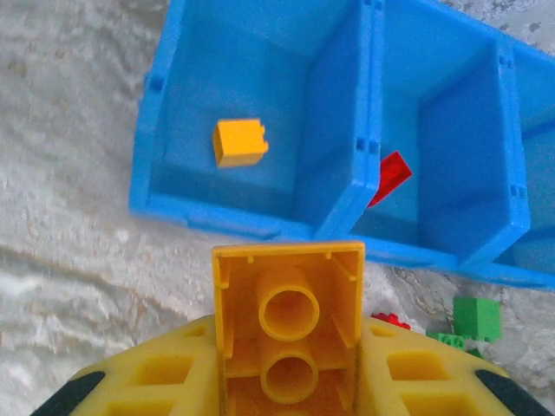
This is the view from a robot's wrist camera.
Q: Which object, pixel column 310, row 303 or pixel column 308, row 181, has more distance to the camera?
A: It's pixel column 308, row 181.
Q: Tell me the distance from the viewpoint to pixel column 202, row 40. Use cm. Round it.
A: I'd estimate 34 centimeters.
Q: Looking at this photo, what's the depth of pixel column 171, row 152? Use cm. Round it.
A: Roughly 31 centimeters from the viewpoint.
Q: How far does the camera sit from pixel column 196, row 42? Use cm. Round it.
A: Depth: 34 centimeters.
Q: Need to know the nearer one: pixel column 208, row 114 or pixel column 12, row 233.
A: It looks like pixel column 12, row 233 is nearer.
